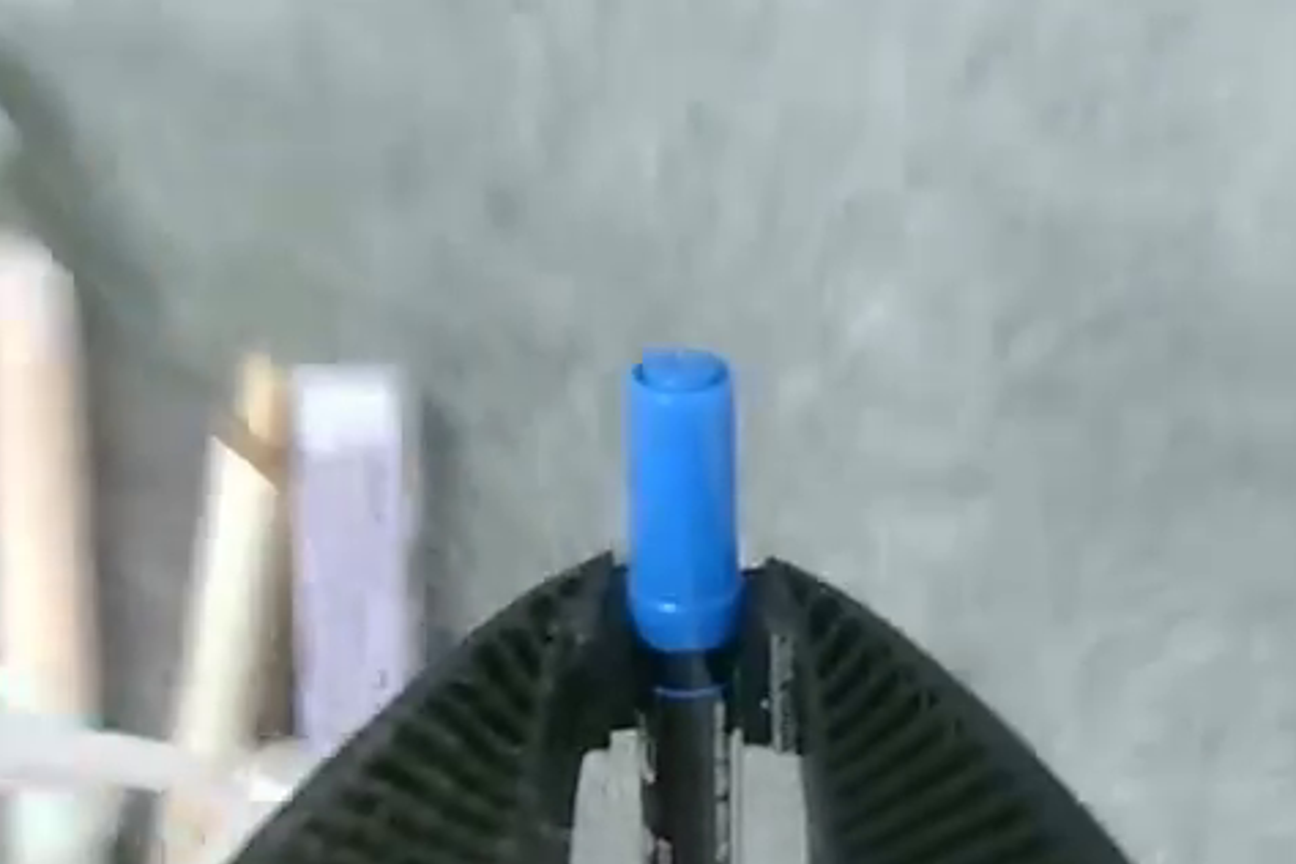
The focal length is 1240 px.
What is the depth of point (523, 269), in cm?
19.0
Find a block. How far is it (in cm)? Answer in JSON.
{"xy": [351, 520], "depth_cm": 19.3}
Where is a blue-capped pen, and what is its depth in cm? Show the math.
Pixel: (682, 466)
Edge pixels: (641, 728), (739, 728)
Apparent span = 739 - 641 = 98 px
Real span ≈ 1.0 cm
Distance = focal length · real span / apparent span = 1240 · 1.0 / 98 = 12.7 cm
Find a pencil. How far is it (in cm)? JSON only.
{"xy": [228, 589], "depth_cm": 19.3}
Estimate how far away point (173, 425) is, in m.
0.193
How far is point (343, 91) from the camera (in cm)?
18.7
